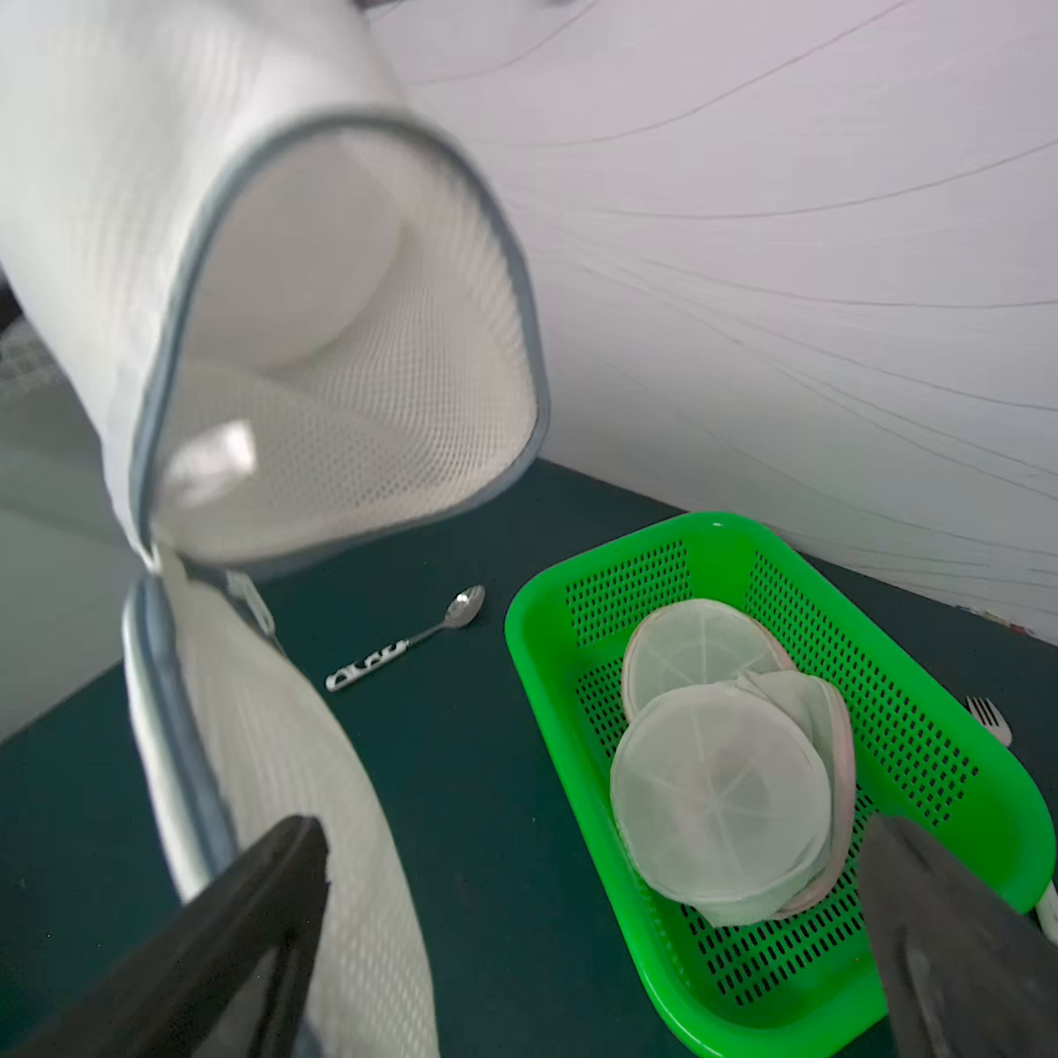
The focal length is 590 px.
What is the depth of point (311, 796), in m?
0.141
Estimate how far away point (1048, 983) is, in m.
0.063
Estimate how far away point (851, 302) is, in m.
0.542
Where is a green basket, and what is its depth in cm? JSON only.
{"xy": [772, 989], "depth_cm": 38.7}
